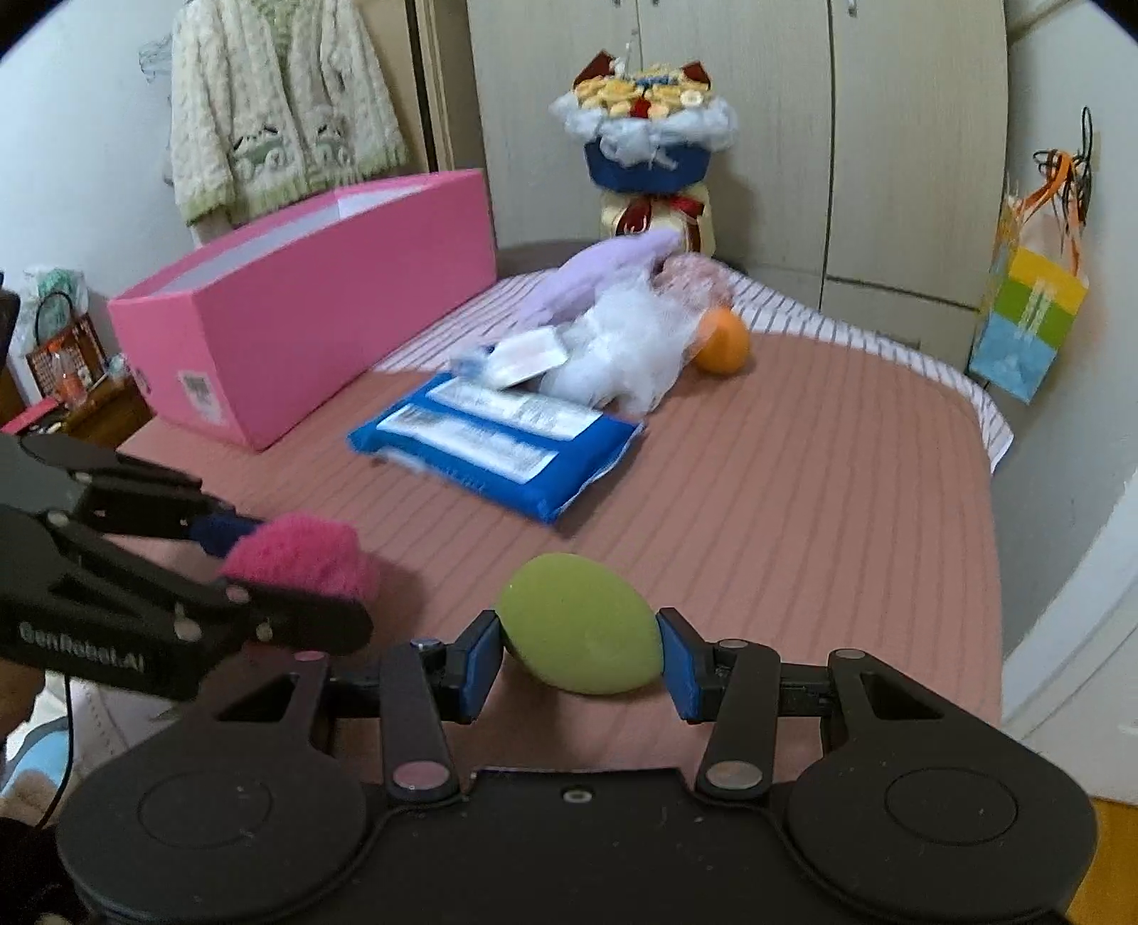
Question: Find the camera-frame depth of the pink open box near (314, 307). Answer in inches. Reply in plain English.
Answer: From the viewpoint of this photo, the pink open box near (314, 307) is 11.4 inches away.

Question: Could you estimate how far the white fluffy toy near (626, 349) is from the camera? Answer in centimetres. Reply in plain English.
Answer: The camera sees the white fluffy toy near (626, 349) at a depth of 25.8 centimetres.

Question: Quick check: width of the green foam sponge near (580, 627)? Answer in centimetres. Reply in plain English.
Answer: Width-wise, the green foam sponge near (580, 627) comes in at 4.5 centimetres.

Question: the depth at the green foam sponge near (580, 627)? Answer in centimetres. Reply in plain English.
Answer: The depth of the green foam sponge near (580, 627) is 13.4 centimetres.

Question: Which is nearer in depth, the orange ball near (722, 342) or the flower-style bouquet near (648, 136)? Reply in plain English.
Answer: Of the orange ball near (722, 342) and the flower-style bouquet near (648, 136), the camera is closer to the orange ball.

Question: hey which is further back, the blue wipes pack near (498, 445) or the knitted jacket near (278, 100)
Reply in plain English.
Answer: Of the pair the blue wipes pack near (498, 445) and the knitted jacket near (278, 100), the one farther out is the knitted jacket.

